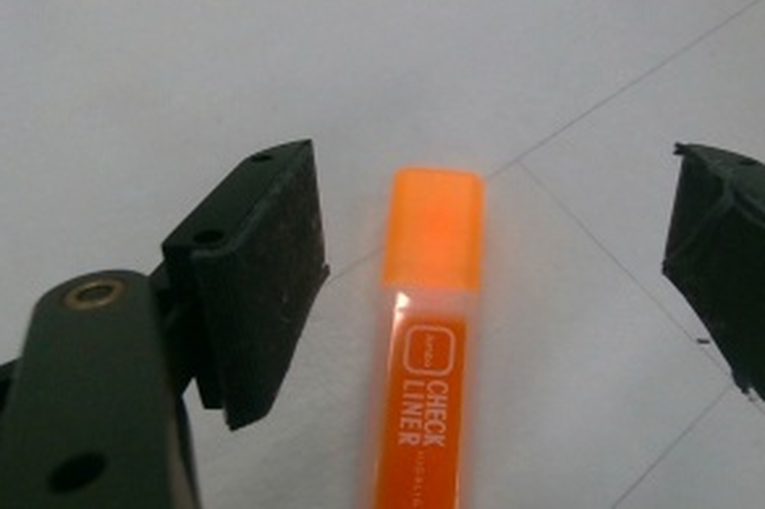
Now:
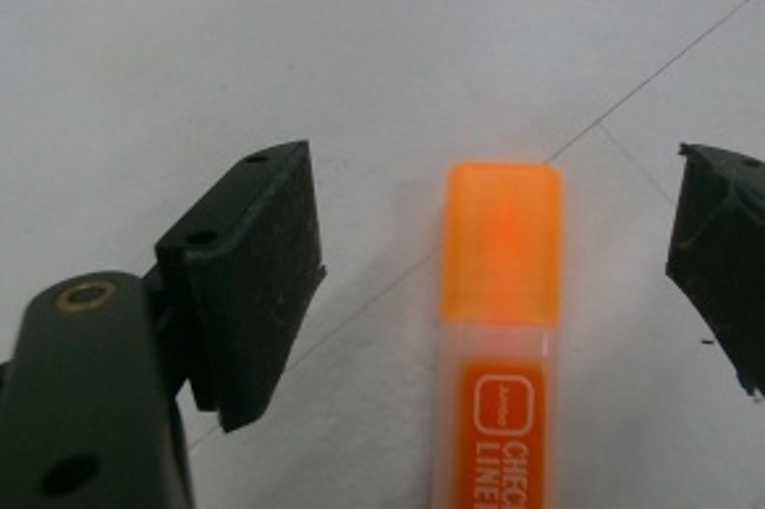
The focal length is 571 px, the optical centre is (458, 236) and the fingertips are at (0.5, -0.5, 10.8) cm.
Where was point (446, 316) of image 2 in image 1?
[385, 282]
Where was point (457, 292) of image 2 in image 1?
[395, 263]
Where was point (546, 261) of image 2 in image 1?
[469, 243]
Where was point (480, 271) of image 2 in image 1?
[415, 248]
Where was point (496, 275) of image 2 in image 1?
[428, 252]
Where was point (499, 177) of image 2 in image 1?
[434, 179]
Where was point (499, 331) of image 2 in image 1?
[428, 293]
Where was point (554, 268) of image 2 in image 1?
[476, 250]
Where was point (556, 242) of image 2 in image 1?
[478, 231]
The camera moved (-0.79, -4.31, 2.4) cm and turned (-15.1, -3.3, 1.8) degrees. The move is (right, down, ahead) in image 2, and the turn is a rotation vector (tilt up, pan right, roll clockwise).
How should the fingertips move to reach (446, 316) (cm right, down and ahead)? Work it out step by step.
Same point in image 1: (385, 282)
Lens distortion: small
With the camera's turn undone = (385, 282) rotated by (15.1, 3.3, -1.8) degrees = (417, 132)
Shift in y = 132 - 316 = -184 px
Pixels from centre = 132 - 236 = -104 px
Depth = (focal length × move down - pixels from centre × move ahead) / shift = (571 × (-4.31) - (-104) × 2.4) / (-184) = (-2461.01 - (-249.6)) / (-184) = -2211.41 / (-184) = 12.0 cm
Right of the camera = (x - centre x) × depth / focal length = (446 - 458) × 12.0 / 571 = -0.3 cm
Down from the camera = (y - centre y) × depth / focal length = (316 - 236) × 12.0 / 571 = 1.7 cm
From the fingertips = (right, down, depth) - fingertips = (-0.3, 1.7, 12.0) - (0.5, -0.5, 10.8) = (-0.8, 2.2, 1.2) cm
Between the fingers? no
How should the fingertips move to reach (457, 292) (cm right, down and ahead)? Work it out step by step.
Same point in image 1: (395, 263)
Lens distortion: small
With the camera's turn undone = (395, 263) rotated by (15.1, 3.3, -1.8) degrees = (426, 112)
Shift in y = 112 - 292 = -180 px
Pixels from centre = 112 - 236 = -124 px
Depth = (focal length × move down - pixels from centre × move ahead) / shift = (571 × (-4.31) - (-124) × 2.4) / (-180) = (-2461.01 - (-297.6)) / (-180) = -2163.41 / (-180) = 12.0 cm
Right of the camera = (x - centre x) × depth / focal length = (457 - 458) × 12.0 / 571 = 0.0 cm
Down from the camera = (y - centre y) × depth / focal length = (292 - 236) × 12.0 / 571 = 1.2 cm
From the fingertips = (right, down, depth) - fingertips = (0.0, 1.2, 12.0) - (0.5, -0.5, 10.8) = (-0.5, 1.7, 1.2) cm
Between the fingers? no
